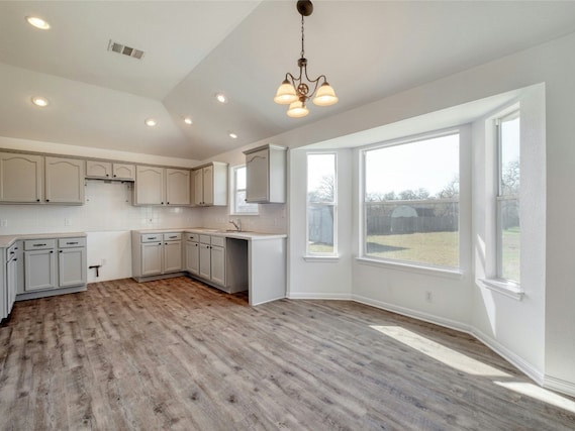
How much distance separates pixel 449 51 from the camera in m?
2.44

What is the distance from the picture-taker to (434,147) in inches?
136

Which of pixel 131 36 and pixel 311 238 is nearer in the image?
pixel 131 36

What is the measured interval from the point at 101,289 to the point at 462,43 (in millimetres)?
5717

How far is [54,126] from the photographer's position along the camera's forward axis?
4377mm

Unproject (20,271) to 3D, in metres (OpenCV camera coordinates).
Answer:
(-3.82, 0.80, 3.86)

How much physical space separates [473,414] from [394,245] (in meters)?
2.12

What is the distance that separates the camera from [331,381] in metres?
2.18

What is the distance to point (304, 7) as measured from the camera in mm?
2372

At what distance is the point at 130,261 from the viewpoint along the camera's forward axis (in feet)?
17.8

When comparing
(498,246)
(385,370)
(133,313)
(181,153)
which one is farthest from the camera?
(181,153)

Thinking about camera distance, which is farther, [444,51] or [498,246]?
[498,246]

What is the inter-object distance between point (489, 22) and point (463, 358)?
2.70 metres

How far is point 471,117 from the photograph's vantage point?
2946 mm

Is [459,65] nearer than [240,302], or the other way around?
[459,65]

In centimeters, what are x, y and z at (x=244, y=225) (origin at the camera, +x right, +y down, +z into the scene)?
(-82, 19, 519)

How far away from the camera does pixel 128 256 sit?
5421 millimetres

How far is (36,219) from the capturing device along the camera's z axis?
448 centimetres

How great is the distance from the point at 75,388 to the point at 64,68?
3.73m

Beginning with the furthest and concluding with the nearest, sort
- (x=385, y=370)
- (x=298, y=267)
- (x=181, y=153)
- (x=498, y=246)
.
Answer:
(x=181, y=153), (x=298, y=267), (x=498, y=246), (x=385, y=370)

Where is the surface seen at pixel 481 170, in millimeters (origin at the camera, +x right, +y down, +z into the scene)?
(1962, -461, 2983)

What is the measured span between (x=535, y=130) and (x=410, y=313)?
7.46 ft

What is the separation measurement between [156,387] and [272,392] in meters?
0.86
